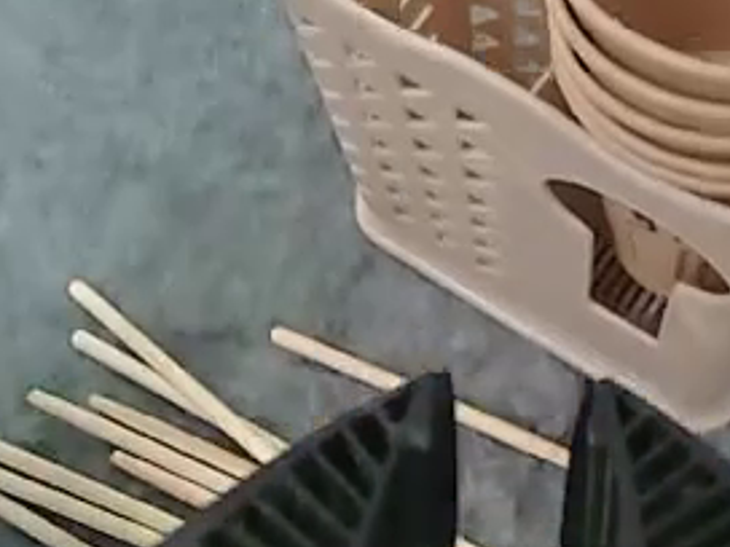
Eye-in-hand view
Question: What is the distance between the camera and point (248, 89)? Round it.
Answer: About 43 cm

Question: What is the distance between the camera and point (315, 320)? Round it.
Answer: About 40 cm

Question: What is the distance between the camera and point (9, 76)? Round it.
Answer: About 45 cm

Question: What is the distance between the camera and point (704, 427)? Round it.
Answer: About 36 cm

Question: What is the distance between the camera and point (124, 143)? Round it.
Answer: About 43 cm

